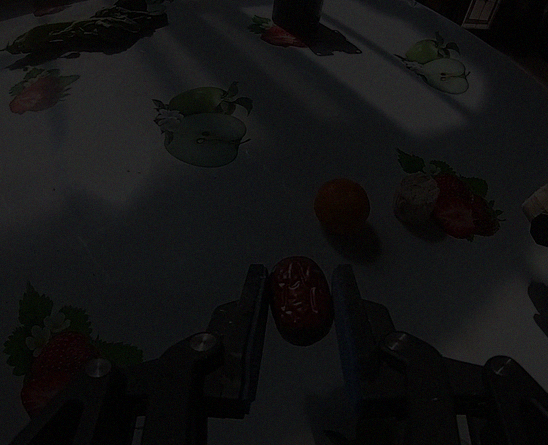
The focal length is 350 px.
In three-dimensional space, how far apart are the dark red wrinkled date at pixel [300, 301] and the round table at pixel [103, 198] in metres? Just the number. 0.148
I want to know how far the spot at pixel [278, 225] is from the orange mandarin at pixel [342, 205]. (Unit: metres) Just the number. 0.038
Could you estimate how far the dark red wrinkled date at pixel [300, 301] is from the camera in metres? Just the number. 0.106
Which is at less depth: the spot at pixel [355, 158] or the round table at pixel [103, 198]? round table at pixel [103, 198]
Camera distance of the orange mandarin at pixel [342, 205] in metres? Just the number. 0.183
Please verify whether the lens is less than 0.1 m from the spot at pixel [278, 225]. Nope
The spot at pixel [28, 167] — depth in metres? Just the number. 0.201
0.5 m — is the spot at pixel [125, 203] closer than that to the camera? Yep
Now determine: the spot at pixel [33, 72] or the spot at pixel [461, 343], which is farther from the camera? spot at pixel [33, 72]
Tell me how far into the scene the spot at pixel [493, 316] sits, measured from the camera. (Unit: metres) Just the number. 0.173
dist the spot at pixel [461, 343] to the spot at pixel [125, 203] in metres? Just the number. 0.207
